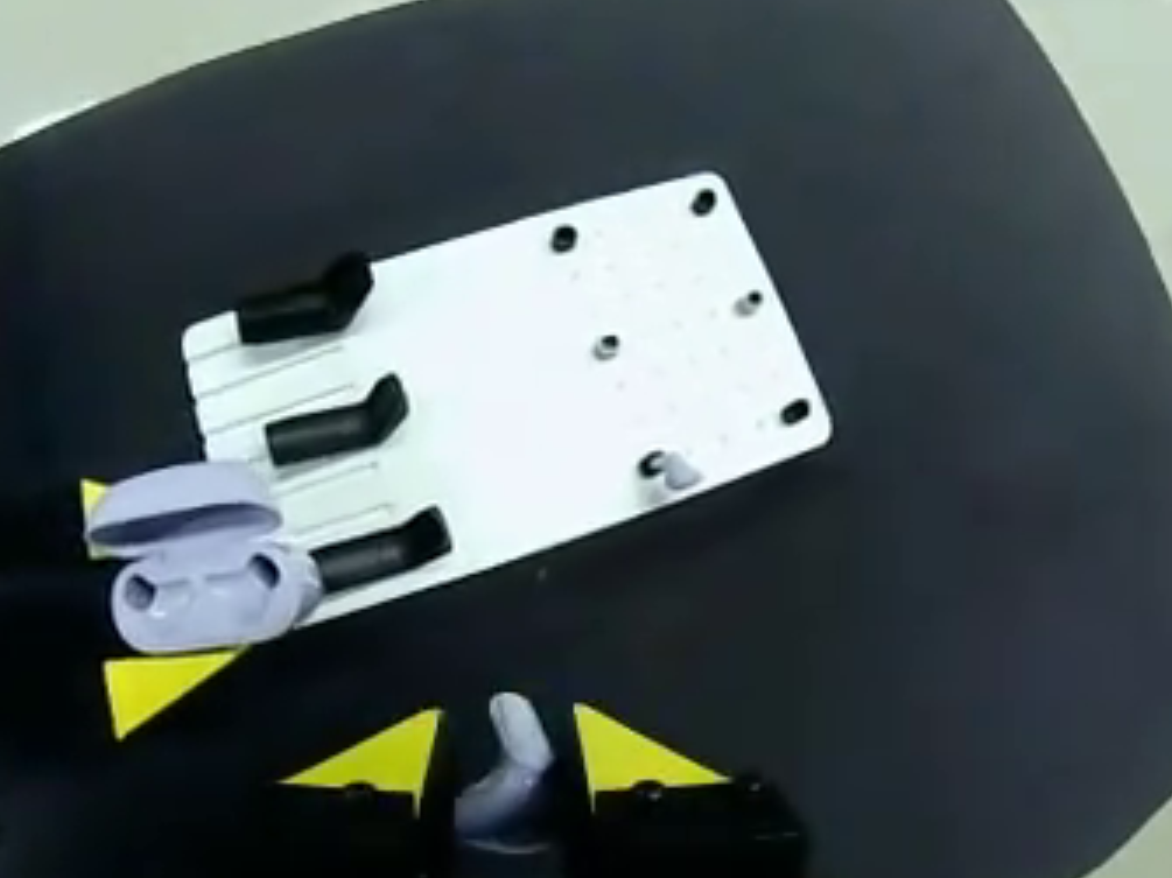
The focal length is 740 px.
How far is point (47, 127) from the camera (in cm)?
36.9
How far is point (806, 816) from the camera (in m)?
0.323
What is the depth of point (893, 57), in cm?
42.0
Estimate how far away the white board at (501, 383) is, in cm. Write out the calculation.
True span ≈ 15.9 cm
Edges: (455, 238), (553, 544)
Apparent span = √((553 - 455)² + (544 - 238)²) = 321 px
Distance from the camera = focal length × true span / apparent span = 740 × 15.9 / 321 = 36.7 cm
